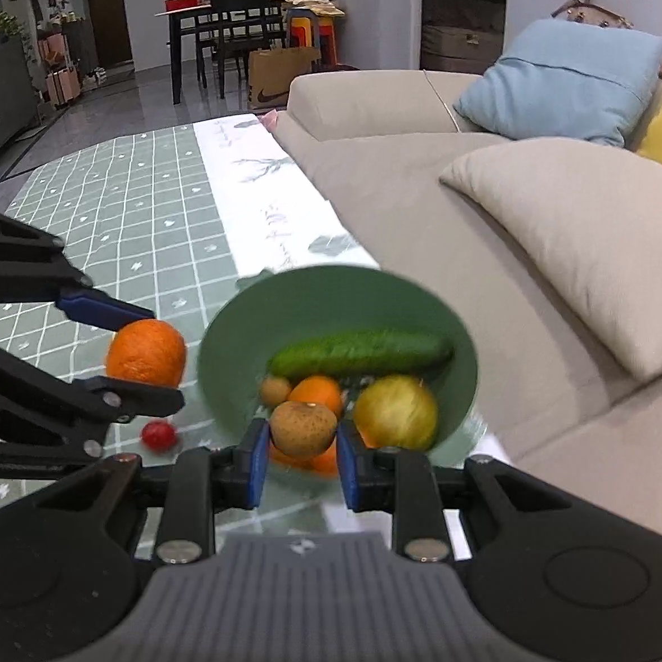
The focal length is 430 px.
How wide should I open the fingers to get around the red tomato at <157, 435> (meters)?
0.028

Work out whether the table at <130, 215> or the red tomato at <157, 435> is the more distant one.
table

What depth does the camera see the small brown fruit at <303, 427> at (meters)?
0.127

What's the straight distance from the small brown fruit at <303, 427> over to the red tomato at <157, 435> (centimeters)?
22.3

